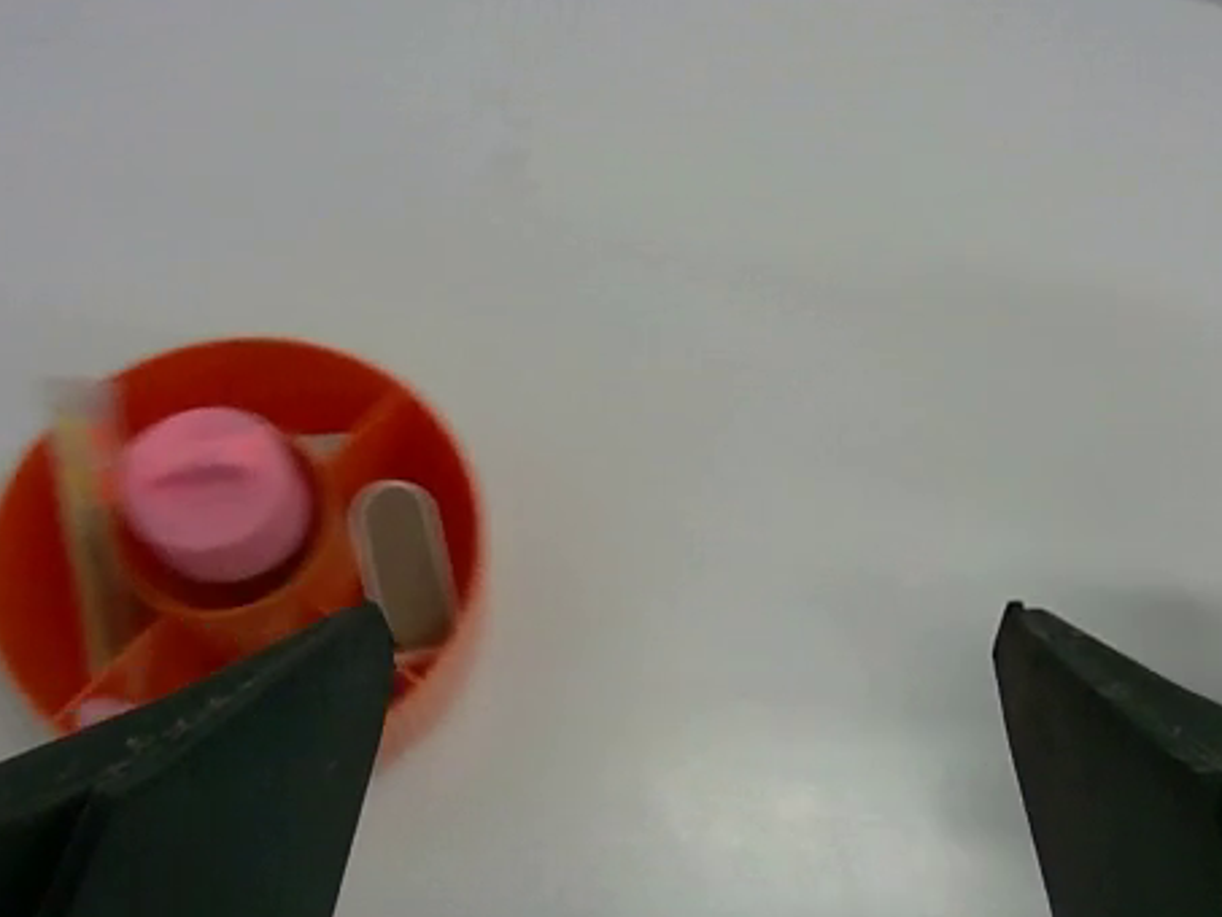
Prompt: Along whichever side is longest, how long is the beige block? (Unit: inches) Number only.
Response: 2.5

Prompt: Hey, how wide's the beige block? (Unit: inches) Number only.
Response: 1.2

Prompt: How far from the pink-capped tube @ (211, 492) is the round orange tub @ (438, 481)? (Unit: inches) Number only.
Response: 3.9

Prompt: Work out how far the beige block @ (408, 559) is from the pale stick @ (84, 513). (Unit: inches) Number only.
Response: 4.1

Prompt: Which sits closer to the camera, the pink-capped tube or the beige block, in this frame?
Response: pink-capped tube

